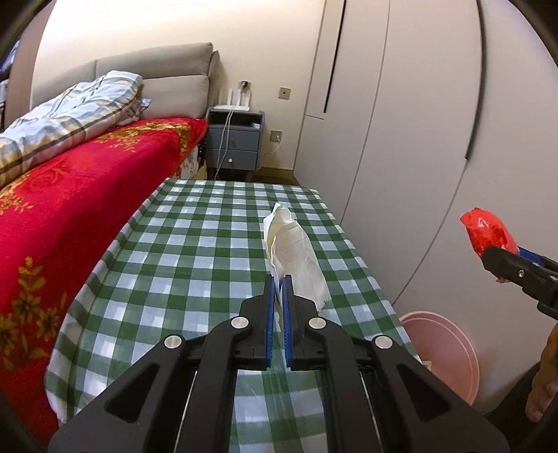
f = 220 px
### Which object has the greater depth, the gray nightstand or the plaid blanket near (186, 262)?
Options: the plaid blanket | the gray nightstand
the gray nightstand

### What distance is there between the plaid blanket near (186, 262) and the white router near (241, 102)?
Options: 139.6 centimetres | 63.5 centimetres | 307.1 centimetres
139.6 centimetres

